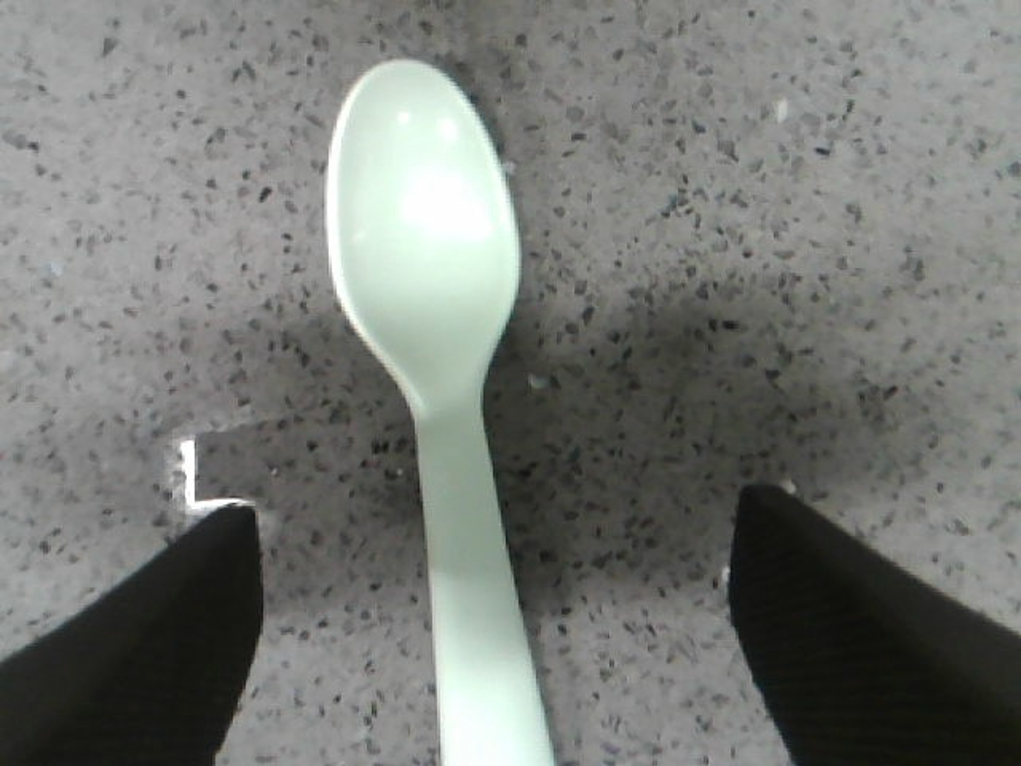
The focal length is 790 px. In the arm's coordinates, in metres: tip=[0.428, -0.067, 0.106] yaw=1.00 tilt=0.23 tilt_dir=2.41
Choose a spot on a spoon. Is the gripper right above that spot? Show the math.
Spoon: pixel (420, 214)
Going straight down, the gripper lands at: (487, 499)
Gap right in the image ≈ -0.012 m
Gap up in the image ≈ 0.050 m
Image right, in the arm's axes = (cos(yaw), sin(yaw)) = (cos(1.00), sin(1.00)) = (0.540, 0.841)
Image up, in the arm's axes = (-sin(yaw), cos(yaw)) = (-0.841, 0.540)
Move = gap right · image right + gap up · image up = -0.012 · (0.540, 0.841) + 0.050 · (-0.841, 0.540) = (-0.049, 0.017) m
Target = tip + move = (0.428, -0.067) + (-0.049, 0.017) = (0.379, -0.050) m
Distance to move = √((-0.049)² + 0.017²) = 0.052 m
Lined up (within 0.02 m)? 0.052 ≥ 0.02, so no
